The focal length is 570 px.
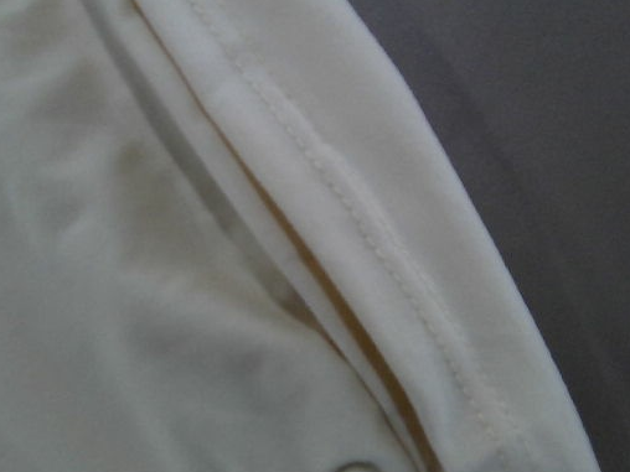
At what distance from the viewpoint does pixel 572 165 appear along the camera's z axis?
0.152 metres

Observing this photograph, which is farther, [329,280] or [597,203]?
[597,203]

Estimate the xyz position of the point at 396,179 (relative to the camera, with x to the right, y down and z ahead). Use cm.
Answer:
(1.9, -1.3, 13.4)

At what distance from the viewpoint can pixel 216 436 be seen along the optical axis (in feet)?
0.437

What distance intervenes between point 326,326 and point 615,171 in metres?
0.088

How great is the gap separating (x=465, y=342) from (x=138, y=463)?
0.270 ft

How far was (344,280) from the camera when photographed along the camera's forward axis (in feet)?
0.415

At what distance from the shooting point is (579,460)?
123 millimetres

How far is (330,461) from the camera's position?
13.1cm

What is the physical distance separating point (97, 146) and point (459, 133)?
0.094 metres

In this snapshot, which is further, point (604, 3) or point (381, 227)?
point (604, 3)

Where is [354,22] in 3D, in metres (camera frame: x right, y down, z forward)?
(0.010, -0.052, 0.142)

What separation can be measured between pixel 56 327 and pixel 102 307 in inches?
0.56

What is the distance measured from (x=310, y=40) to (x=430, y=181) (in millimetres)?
45

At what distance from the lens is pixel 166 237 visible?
140 mm

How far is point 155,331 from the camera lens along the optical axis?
0.432ft

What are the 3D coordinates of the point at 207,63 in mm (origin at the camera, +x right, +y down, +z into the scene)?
(-26, -41, 139)

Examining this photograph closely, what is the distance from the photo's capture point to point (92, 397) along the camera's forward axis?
13.7 centimetres

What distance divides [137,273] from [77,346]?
24 millimetres

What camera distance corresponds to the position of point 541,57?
0.155 m

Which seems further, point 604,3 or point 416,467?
point 604,3
